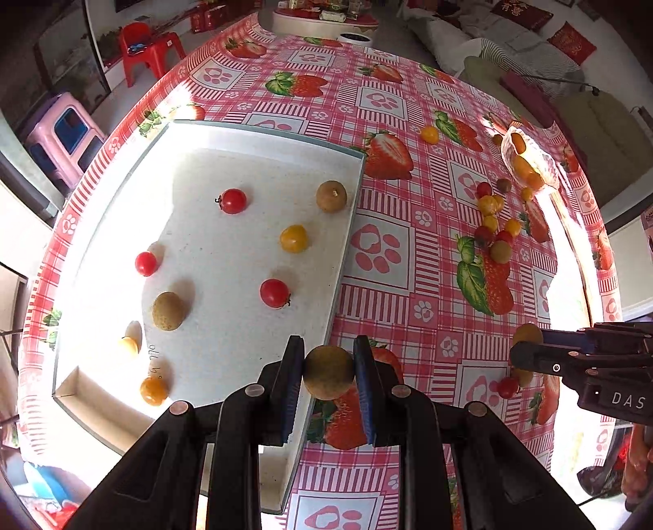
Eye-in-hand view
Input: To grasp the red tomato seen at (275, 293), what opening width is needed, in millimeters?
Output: 21 millimeters
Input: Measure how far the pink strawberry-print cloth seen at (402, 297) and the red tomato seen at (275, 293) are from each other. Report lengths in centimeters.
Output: 10.4 centimeters
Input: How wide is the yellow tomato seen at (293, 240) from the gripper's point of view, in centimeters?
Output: 2.1 centimeters
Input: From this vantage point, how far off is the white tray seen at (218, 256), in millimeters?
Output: 186 millimeters
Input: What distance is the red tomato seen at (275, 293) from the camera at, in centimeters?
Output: 17.0 centimeters
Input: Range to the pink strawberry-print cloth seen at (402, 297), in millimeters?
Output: 205 millimeters
